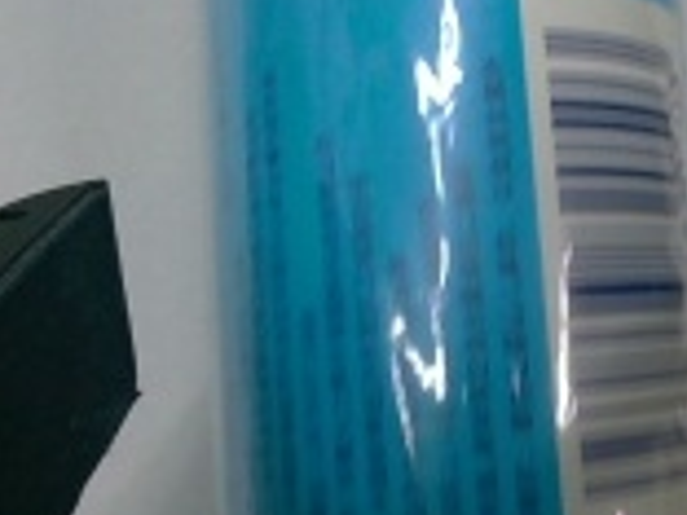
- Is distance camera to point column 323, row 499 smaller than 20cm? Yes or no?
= yes
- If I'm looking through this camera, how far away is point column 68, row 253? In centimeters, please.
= 9.0
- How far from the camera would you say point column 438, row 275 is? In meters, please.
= 0.090
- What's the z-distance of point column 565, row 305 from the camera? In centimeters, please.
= 9.0
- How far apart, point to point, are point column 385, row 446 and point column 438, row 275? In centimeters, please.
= 1.7
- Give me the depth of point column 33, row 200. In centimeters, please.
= 9.7
